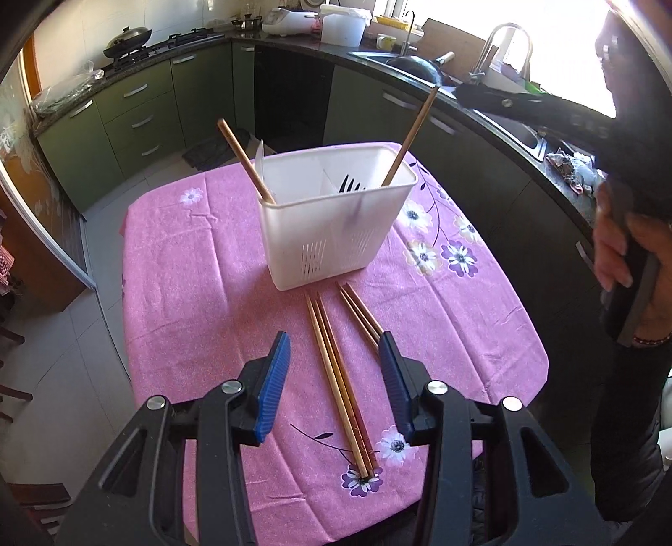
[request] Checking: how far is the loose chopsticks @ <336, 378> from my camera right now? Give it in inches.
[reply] It's 10.8 in away.
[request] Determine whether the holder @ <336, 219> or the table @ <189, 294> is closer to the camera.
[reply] The holder, by the look of it.
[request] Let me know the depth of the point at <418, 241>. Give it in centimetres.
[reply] 39.1 cm, roughly.
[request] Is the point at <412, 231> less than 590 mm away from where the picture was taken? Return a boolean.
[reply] true
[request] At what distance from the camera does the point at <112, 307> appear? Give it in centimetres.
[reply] 90.7 cm.
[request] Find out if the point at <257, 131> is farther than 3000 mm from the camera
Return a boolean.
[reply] false
